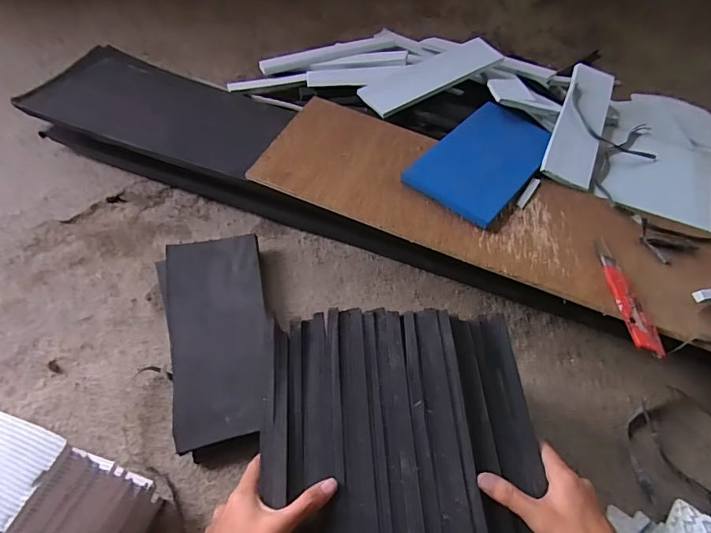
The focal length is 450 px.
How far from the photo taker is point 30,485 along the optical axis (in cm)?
28.7

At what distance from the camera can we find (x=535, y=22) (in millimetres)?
1137

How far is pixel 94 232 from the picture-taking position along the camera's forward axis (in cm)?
69.0

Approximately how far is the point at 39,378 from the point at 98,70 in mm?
530

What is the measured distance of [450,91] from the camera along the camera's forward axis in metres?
0.859

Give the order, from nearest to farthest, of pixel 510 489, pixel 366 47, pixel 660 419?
1. pixel 510 489
2. pixel 660 419
3. pixel 366 47

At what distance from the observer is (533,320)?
639 mm

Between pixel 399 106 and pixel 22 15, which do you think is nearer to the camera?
pixel 399 106

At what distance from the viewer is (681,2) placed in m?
1.241

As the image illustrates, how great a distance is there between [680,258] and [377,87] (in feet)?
1.843

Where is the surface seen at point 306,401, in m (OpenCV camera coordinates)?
(-0.043, 0.121, 0.409)

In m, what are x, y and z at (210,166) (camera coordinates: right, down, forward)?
(-0.213, -0.148, 0.684)

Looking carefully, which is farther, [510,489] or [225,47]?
[225,47]

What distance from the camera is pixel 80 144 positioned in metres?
0.753

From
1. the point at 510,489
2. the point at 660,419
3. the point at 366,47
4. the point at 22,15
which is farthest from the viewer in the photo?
the point at 22,15

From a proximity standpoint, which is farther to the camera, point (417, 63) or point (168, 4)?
point (168, 4)

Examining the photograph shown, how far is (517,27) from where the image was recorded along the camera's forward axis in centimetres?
111.1

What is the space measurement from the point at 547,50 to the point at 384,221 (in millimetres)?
758

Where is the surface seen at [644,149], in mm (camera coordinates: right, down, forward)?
(504, -204, 764)

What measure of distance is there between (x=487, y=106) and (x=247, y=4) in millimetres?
646

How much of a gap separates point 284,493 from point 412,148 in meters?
0.544

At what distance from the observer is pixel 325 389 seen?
16.11 inches

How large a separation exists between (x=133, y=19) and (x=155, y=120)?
475 millimetres
